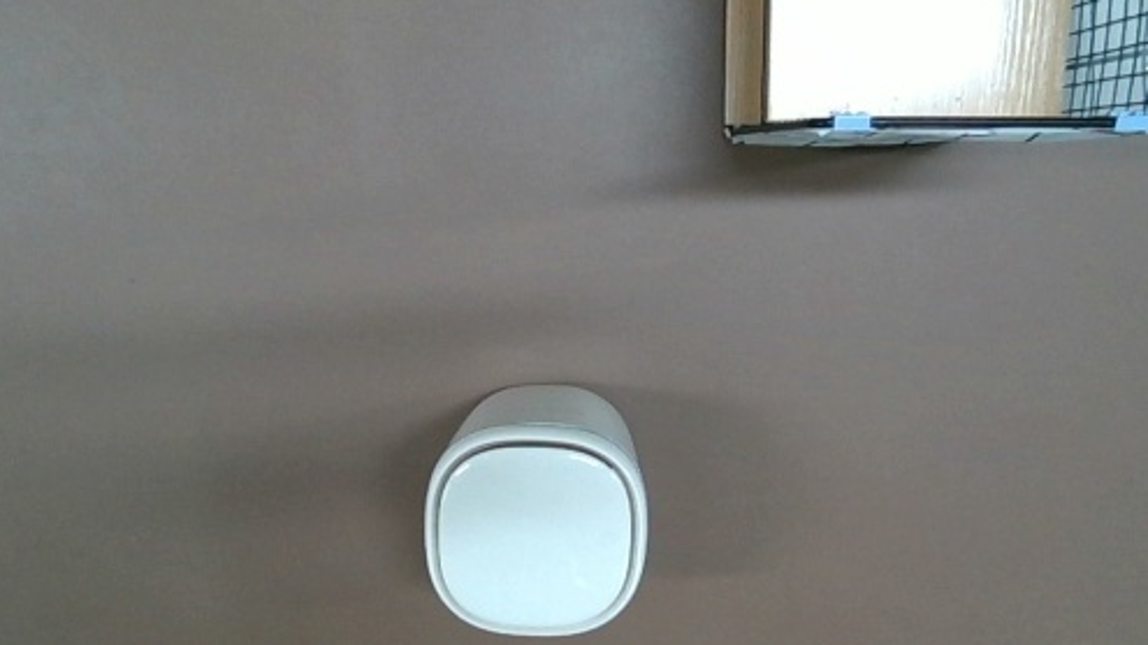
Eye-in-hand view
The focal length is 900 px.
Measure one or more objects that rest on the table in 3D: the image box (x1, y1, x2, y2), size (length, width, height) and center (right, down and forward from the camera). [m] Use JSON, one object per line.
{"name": "white plastic container", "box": [424, 385, 647, 636], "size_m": [0.131, 0.128, 0.139], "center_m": [-0.022, 0.113, 0.599]}

